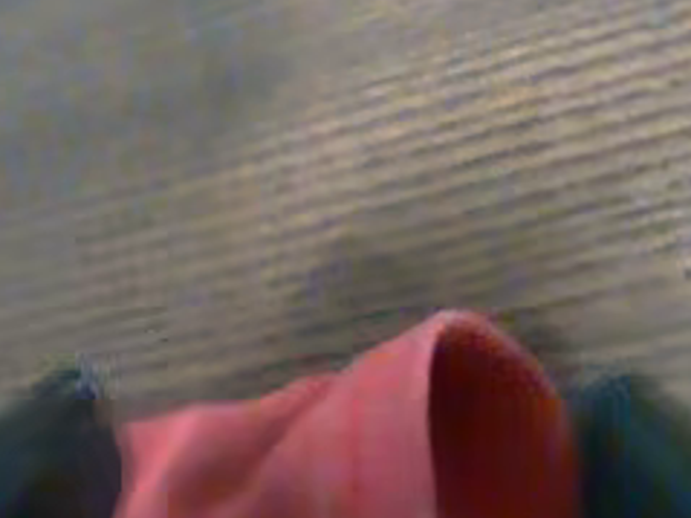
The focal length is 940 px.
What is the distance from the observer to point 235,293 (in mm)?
122

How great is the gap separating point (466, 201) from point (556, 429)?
3.0 cm

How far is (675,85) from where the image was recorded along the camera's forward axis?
11.3 cm

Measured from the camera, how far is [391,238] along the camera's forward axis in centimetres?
11.8

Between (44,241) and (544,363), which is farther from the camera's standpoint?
(44,241)

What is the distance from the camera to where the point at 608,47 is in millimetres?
116

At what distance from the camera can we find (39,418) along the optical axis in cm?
8.9

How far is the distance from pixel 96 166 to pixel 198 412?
0.126 ft

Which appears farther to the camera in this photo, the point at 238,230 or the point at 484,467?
the point at 238,230

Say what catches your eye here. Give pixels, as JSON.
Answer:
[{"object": "shirt", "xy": [383, 499]}]

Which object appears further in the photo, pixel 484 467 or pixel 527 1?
pixel 527 1

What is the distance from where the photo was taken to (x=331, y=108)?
124 millimetres

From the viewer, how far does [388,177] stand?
0.393 ft

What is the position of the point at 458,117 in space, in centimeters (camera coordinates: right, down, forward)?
(1.4, -1.8, 11.9)

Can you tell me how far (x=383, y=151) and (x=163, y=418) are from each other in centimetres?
4.3

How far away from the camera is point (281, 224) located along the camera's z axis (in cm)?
12.2

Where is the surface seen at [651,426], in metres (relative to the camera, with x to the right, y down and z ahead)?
(0.026, 0.014, 0.082)

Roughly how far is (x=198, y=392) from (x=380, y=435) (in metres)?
0.031
